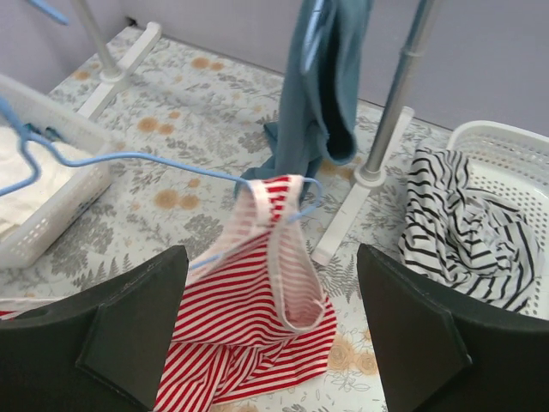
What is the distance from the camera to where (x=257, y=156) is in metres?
0.62

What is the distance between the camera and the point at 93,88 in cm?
71.0

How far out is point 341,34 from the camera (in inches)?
9.91

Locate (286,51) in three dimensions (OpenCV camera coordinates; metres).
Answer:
(0.026, -0.333, 0.708)

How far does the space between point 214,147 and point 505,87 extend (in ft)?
1.71

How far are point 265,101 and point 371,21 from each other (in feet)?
0.79

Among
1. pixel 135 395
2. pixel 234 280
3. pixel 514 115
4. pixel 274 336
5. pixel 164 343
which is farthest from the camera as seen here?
pixel 514 115

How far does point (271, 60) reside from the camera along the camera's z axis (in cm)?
74.0

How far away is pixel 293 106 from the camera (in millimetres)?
351

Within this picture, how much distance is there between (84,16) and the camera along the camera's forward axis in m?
0.58

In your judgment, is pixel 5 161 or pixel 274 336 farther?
pixel 5 161

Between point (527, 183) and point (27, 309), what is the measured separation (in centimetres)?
82.8

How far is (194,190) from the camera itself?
22.96 inches

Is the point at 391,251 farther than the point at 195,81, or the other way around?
the point at 195,81

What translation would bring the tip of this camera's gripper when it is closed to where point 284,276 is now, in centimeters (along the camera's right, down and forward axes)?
(1.1, 5.0, 19.8)

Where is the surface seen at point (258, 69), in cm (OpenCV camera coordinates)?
(-3.6, -30.7, 73.9)

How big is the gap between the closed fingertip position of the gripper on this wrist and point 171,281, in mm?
44

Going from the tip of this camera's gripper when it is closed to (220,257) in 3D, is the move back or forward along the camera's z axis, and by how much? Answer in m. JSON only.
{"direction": "forward", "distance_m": 0.156}

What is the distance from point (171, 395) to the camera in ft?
1.22

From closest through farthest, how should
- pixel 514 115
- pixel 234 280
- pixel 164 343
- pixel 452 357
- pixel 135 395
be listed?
pixel 452 357, pixel 135 395, pixel 164 343, pixel 234 280, pixel 514 115

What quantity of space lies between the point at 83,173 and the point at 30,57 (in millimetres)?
407

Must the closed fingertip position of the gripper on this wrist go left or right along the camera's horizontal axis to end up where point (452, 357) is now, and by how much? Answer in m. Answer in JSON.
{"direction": "right", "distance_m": 0.038}

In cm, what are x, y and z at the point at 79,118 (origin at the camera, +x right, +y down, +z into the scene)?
(-30.8, -14.5, 52.6)

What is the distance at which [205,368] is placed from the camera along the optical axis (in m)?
0.40

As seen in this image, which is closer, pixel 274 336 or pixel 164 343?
pixel 164 343

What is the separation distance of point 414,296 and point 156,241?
0.50 m

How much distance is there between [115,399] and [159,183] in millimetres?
540
